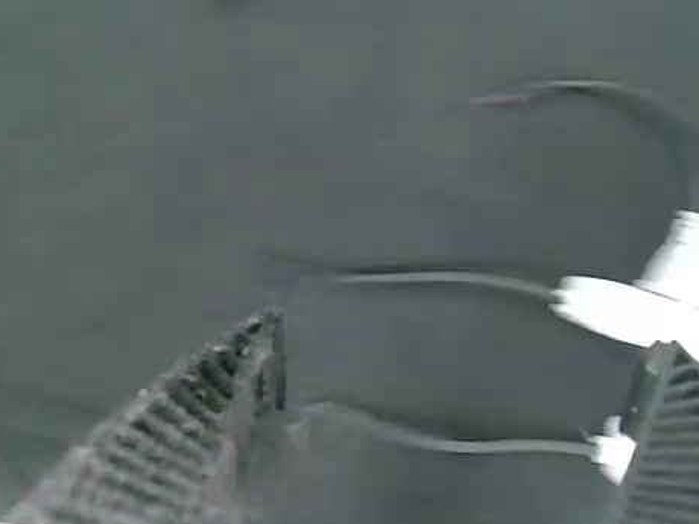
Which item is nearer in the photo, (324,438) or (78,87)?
(78,87)

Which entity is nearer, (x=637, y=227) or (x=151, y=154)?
(x=151, y=154)

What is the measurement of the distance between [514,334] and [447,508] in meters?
0.078

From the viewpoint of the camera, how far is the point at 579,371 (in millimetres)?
295

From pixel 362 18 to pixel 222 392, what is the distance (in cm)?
19.0

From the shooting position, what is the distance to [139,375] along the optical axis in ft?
0.876

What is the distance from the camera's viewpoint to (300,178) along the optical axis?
264 millimetres

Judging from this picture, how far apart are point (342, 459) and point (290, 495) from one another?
0.025 m

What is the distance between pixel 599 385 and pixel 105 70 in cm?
23.5

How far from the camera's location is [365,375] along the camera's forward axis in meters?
0.281

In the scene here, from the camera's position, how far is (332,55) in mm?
259

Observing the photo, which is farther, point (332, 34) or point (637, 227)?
point (637, 227)

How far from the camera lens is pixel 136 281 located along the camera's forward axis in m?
0.261

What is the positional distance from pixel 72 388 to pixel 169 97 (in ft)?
0.379

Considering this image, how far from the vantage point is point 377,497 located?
29.0cm

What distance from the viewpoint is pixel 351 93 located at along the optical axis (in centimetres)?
26.2

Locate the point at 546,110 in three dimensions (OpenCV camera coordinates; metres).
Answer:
(0.078, -0.061, 0.275)

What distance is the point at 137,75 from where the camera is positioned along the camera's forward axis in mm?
249

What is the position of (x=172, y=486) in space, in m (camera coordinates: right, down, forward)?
(-0.022, 0.028, 0.089)

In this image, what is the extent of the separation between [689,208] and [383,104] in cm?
13.7

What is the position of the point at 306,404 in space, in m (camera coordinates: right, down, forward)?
(-0.017, 0.057, 0.279)
